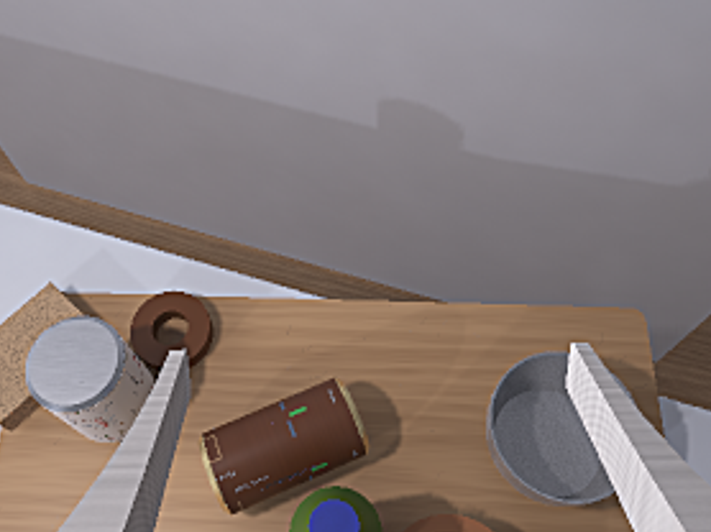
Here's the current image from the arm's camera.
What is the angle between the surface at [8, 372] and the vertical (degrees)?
approximately 90 degrees
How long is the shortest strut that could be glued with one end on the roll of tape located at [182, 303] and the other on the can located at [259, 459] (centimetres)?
approximately 7.0 cm
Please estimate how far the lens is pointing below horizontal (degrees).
approximately 65 degrees
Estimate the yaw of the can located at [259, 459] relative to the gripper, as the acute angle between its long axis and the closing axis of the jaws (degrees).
approximately 22 degrees
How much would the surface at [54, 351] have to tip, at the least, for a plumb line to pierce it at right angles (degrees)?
approximately 1 degree
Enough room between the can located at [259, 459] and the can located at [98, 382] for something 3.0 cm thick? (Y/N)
Y
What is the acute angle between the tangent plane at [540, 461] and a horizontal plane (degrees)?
approximately 0 degrees
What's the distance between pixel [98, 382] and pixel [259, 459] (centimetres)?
approximately 13.2 cm
